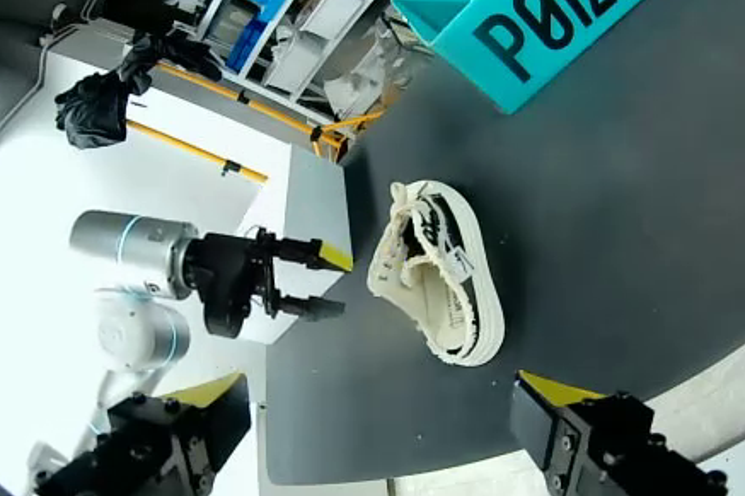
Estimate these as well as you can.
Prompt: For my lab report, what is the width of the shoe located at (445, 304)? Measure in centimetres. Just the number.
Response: 12.7

